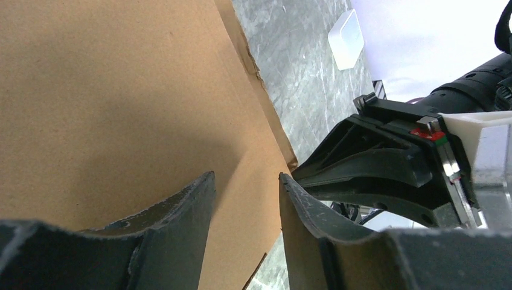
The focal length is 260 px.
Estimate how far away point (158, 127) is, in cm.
12.6
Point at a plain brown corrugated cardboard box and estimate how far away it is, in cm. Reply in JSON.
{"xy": [132, 114], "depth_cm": 11.6}
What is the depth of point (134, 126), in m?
0.117
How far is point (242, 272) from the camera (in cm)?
16.7
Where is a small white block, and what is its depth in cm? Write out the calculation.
Position in the image: (345, 34)
Opposite edges: (339, 18), (353, 66)
Span in the image = √((353 − 339)² + (66 − 18)²) = 50 px
Actual span ≈ 8.7 cm
Depth = focal length × actual span / span in the image = 260 × 8.7 / 50 = 45.2 cm
